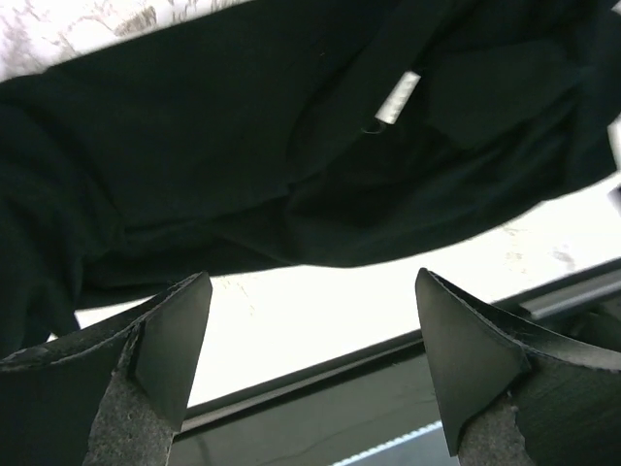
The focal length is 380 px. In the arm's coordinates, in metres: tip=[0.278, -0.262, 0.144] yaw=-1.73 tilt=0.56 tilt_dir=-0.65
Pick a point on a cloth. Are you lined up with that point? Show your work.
Cloth: pixel (231, 157)
Going straight down, the gripper lands at: (266, 203)
Offset right in the picture ≈ -0.019 m
Offset up in the picture ≈ 0.029 m
Picture right, in the arm's axes = (cos(yaw), sin(yaw)) = (cos(-1.73), sin(-1.73)) = (-0.159, -0.987)
Picture up, in the arm's axes = (-sin(yaw), cos(yaw)) = (0.987, -0.159)
Move = offset right × picture right + offset up × picture up = -0.019 × (-0.159, -0.987) + 0.029 × (0.987, -0.159) = (0.032, 0.014) m
Target = tip + move = (0.278, -0.262) + (0.032, 0.014) = (0.310, -0.248) m
Length of the move = √(0.032² + 0.014²) = 0.035 m
Lined up (within 0.02 m)? 0.035 ≥ 0.02, so no
